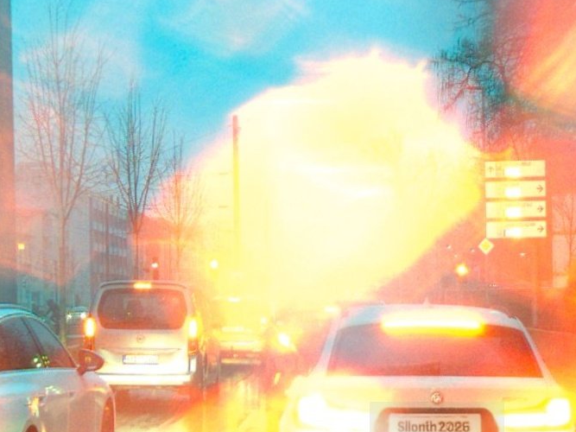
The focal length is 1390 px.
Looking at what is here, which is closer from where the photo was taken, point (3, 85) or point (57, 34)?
point (3, 85)

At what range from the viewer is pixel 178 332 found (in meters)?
20.6

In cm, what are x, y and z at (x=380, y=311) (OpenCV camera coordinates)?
(55, 54, 827)

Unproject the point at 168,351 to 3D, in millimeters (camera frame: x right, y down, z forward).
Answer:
(-1737, 1888, 20505)

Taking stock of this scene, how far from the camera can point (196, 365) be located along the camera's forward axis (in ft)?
67.0

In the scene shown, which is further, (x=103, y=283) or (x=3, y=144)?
(x=3, y=144)

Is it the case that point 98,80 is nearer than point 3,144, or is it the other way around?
point 3,144

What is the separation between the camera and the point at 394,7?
1602 inches

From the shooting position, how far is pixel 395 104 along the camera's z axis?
1611 inches

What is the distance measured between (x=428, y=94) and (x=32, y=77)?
48.1 feet

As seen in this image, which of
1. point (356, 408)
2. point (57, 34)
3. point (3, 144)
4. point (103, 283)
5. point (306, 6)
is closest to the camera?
point (356, 408)

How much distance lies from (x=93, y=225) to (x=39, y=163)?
9432 mm

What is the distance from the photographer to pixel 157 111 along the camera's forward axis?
3957cm

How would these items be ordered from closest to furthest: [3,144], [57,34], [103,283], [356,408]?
1. [356,408]
2. [103,283]
3. [3,144]
4. [57,34]

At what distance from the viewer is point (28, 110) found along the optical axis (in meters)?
29.6

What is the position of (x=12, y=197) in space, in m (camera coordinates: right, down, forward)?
(-4.70, -0.28, 24.31)

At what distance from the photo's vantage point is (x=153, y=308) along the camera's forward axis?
67.5 ft

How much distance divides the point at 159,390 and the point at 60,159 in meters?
10.1

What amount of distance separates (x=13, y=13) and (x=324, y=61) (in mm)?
17437

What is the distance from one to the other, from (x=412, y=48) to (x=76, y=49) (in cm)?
1372

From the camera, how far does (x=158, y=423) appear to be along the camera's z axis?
20.5 metres

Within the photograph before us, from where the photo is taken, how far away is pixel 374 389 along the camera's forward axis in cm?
778

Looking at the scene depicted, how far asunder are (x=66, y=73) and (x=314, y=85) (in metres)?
12.3
